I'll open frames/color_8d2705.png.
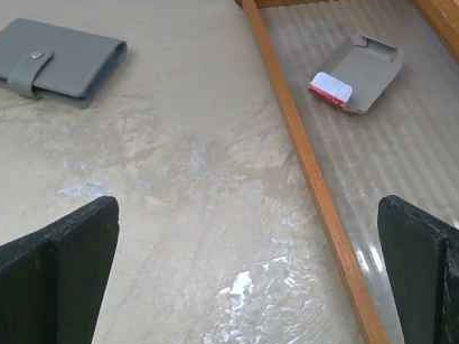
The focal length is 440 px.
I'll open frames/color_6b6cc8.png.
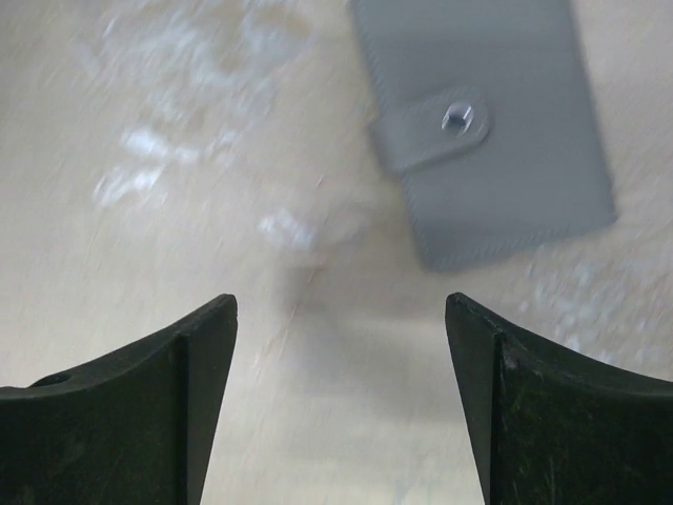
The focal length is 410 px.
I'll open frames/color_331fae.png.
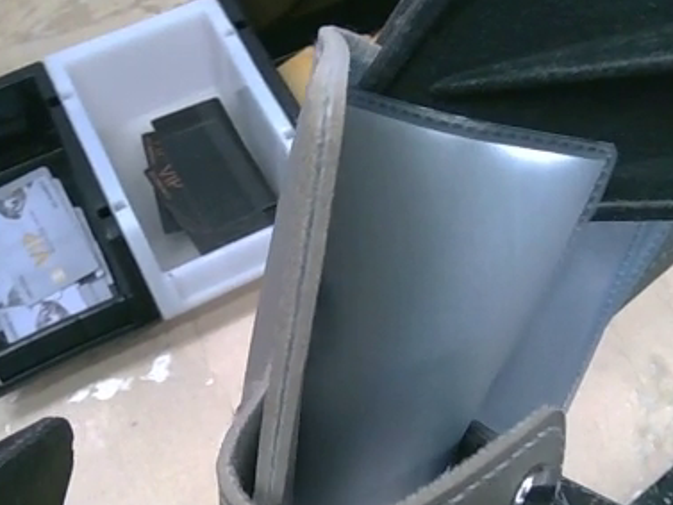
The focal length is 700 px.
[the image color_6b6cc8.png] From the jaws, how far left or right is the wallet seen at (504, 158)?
6.6 centimeters right to line up with the wallet seen at (504, 158).
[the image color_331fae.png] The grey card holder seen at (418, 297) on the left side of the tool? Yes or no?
No
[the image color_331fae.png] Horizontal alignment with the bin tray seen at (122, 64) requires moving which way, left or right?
I'm going with left.
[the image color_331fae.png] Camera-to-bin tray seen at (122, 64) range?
46.4 centimeters, roughly.
